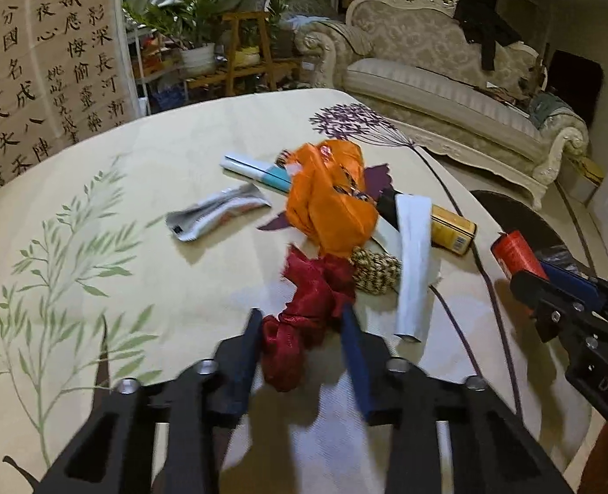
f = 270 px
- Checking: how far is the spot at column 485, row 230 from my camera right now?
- around 18.1 cm
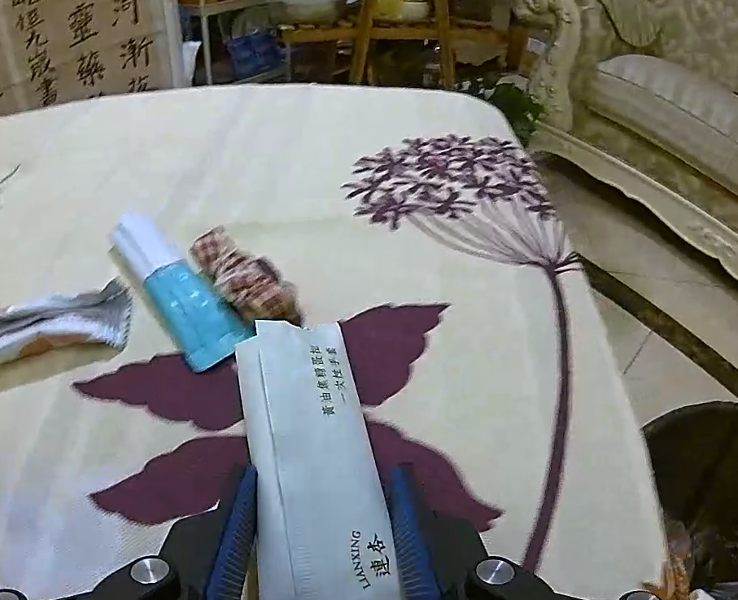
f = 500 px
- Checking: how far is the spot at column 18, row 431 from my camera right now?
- around 13.4 cm
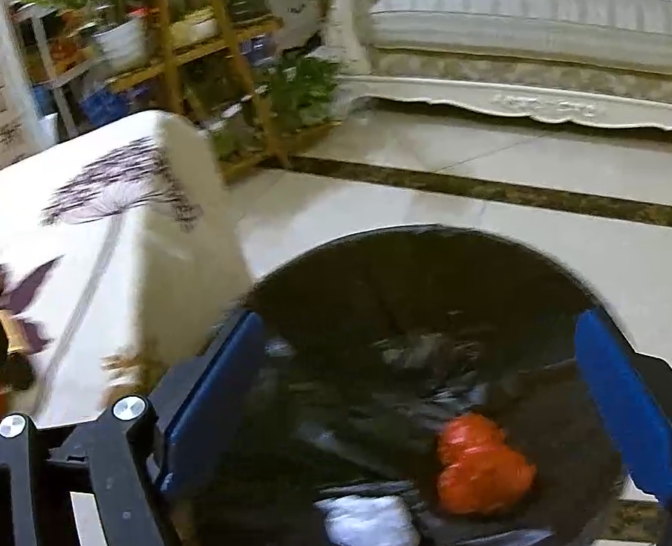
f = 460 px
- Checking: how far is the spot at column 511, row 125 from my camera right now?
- around 145.4 cm
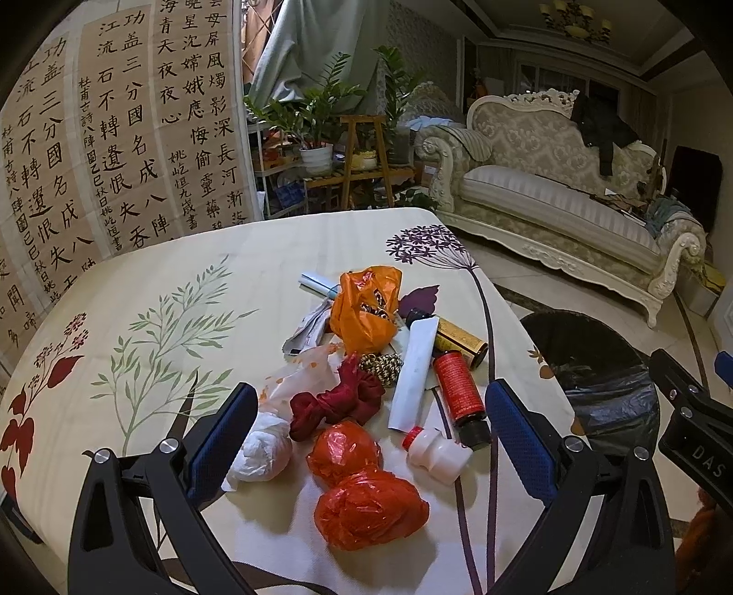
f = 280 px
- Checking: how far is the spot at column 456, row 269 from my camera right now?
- around 31.5 cm
